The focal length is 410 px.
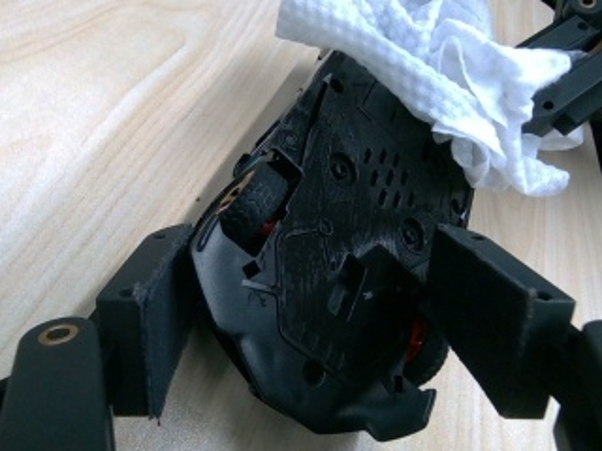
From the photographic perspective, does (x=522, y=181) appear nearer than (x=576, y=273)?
Yes

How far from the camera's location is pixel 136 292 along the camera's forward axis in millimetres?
63

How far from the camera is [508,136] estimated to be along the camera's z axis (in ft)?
0.396

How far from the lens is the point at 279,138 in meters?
0.088

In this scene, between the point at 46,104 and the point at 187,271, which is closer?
the point at 187,271

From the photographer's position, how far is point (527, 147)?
0.134m

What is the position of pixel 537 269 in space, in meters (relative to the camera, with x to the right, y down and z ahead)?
(0.099, 0.019, 0.177)

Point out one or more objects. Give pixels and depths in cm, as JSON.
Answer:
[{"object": "black plastic mouse", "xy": [339, 233], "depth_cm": 8.9}, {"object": "wipe", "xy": [452, 76], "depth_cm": 11.6}]

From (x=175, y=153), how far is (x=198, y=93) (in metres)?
0.031

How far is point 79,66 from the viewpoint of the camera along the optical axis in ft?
0.426

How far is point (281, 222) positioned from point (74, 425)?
1.97 inches

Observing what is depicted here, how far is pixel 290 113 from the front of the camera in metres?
0.091

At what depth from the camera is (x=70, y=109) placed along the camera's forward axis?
12.0cm

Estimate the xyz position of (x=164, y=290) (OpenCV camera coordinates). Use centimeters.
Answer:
(-2.4, 1.1, 7.1)

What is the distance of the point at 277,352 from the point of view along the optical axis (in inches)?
3.06

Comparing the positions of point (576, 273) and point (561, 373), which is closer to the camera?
point (561, 373)

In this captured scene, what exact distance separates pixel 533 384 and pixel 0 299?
0.109 metres

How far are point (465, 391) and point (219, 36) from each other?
160 millimetres
